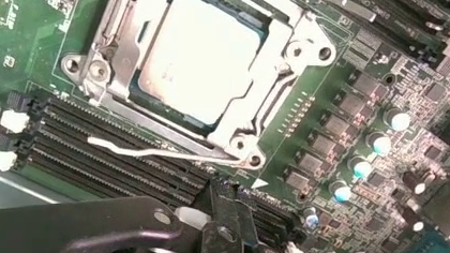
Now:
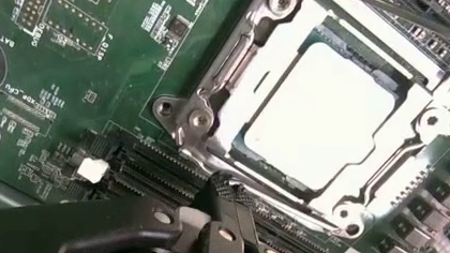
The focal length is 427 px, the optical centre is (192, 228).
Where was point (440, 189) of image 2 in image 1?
[324, 116]
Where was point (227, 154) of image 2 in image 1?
[128, 99]
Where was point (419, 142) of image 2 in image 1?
[292, 73]
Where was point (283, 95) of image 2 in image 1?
[163, 42]
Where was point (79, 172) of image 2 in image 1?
[2, 123]
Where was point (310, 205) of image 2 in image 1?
[209, 140]
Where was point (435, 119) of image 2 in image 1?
[299, 50]
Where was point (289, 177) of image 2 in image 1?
[188, 116]
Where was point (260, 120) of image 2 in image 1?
[149, 65]
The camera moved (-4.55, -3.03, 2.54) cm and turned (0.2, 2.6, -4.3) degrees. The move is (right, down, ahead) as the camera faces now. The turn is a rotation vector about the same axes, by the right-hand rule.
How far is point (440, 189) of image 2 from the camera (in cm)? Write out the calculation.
Match in image 1: (324, 116)
Lens distortion: small
Without the rotation = (324, 116) rotated by (-0.2, -2.6, 4.3) degrees = (311, 128)
Disparity in x = 311 − 440 = -129 px
Pixels from centre = 311 − 192 = 119 px
Depth = (focal length × move right − pixels from centre × move ahead) / disparity = (427 × (-4.55) − 119 × 2.54) / (-129) = (-1942.85 − 302.26) / (-129) = -2245.11 / (-129) = 17.4 cm
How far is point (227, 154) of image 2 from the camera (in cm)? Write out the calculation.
Match in image 1: (128, 99)
Lens distortion: small
Without the rotation = (128, 99) rotated by (-0.2, -2.6, 4.3) degrees = (118, 94)
Disparity in x = 118 − 227 = -109 px
Pixels from centre = 118 − 192 = -74 px
Depth = (focal length × move right − pixels from centre × move ahead) / disparity = (427 × (-4.55) − (-74) × 2.54) / (-109) = (-1942.85 − (-187.96)) / (-109) = -1754.89 / (-109) = 16.1 cm
